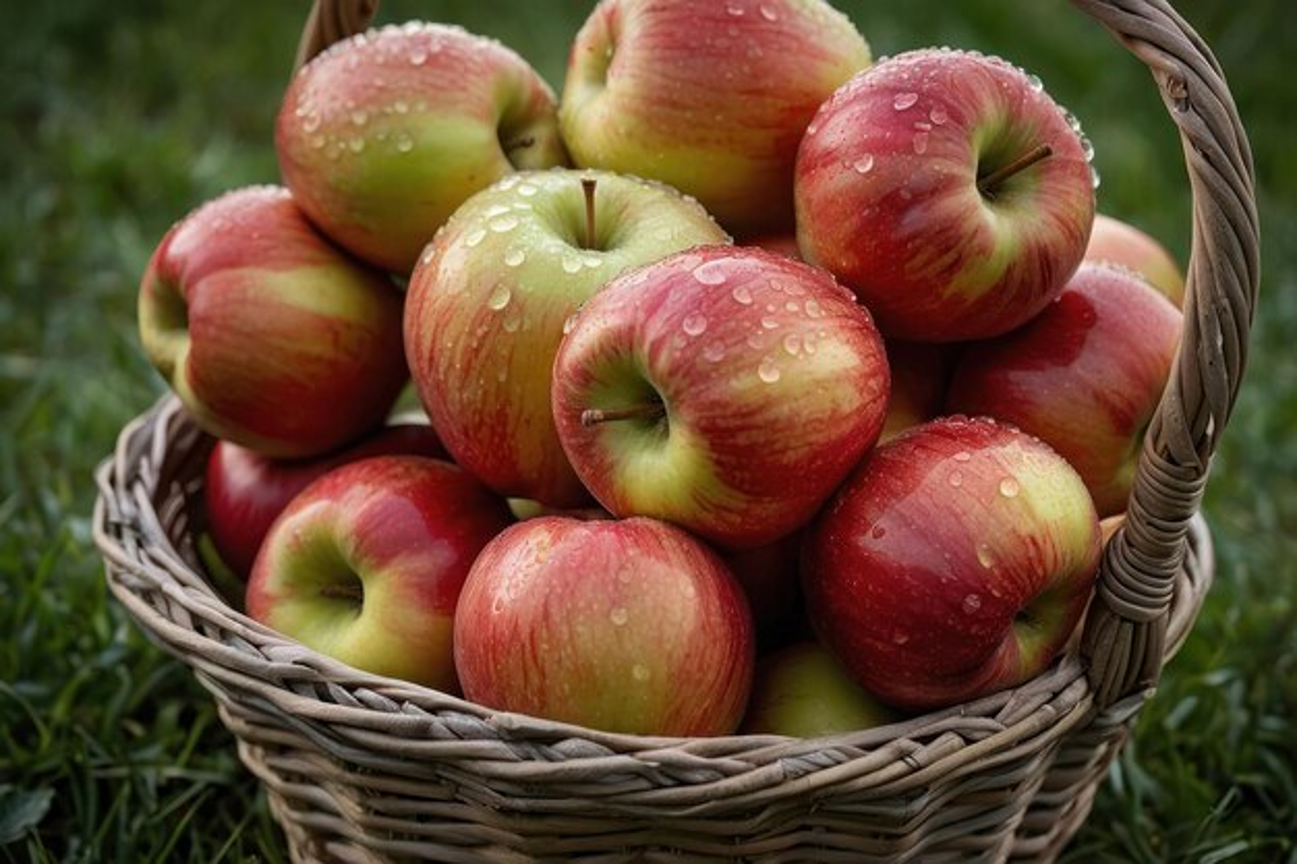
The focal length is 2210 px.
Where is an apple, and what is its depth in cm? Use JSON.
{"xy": [719, 392], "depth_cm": 50.3}
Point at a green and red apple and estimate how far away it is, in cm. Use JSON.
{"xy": [525, 311], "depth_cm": 53.6}
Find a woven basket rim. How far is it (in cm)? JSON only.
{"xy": [400, 695], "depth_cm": 50.2}
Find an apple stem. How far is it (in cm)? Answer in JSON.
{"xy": [1012, 170], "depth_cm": 54.5}
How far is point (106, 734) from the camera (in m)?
0.656
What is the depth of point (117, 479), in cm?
61.7
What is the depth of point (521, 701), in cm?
50.6
